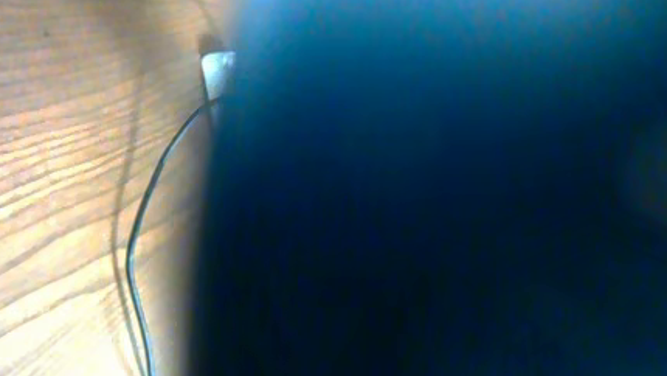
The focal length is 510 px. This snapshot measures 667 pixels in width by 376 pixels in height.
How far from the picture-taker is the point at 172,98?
47.0 cm

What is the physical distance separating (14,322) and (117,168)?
0.129m

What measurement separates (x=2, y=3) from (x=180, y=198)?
0.207m

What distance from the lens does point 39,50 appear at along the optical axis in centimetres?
32.7

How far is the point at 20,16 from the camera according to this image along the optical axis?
31.6cm

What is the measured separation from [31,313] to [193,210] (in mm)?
196

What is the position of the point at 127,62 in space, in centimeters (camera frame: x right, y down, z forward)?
(-15.6, -9.6, 41.2)

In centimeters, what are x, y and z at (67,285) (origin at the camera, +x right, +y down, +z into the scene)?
(-16.2, 6.0, 33.3)

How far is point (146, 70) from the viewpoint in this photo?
0.434m

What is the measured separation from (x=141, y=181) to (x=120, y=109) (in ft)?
0.188

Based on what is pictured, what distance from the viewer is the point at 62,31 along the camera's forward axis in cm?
34.7

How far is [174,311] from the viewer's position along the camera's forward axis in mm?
447

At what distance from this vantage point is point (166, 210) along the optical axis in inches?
17.66

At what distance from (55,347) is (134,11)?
256mm

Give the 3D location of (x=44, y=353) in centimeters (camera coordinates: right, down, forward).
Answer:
(-16.5, 9.5, 31.3)

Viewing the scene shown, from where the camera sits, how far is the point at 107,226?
37.3 centimetres

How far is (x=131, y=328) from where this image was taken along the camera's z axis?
0.389 meters

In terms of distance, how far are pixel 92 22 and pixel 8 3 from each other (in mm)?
68
